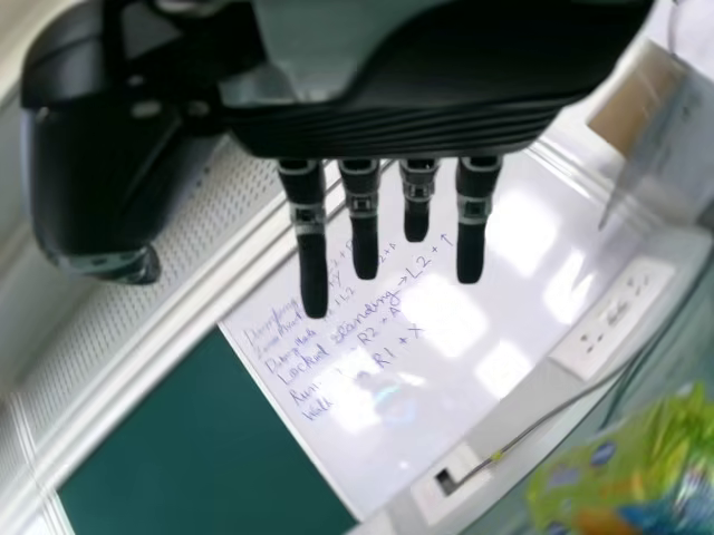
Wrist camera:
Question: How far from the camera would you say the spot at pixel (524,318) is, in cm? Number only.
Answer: 63.2

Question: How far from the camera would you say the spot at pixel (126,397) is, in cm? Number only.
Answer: 77.5

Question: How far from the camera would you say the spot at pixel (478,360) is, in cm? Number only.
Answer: 62.9

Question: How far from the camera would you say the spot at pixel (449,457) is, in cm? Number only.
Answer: 55.3

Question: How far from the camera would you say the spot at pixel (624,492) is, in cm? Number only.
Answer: 12.4

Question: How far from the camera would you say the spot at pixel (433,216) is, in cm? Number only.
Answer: 74.1

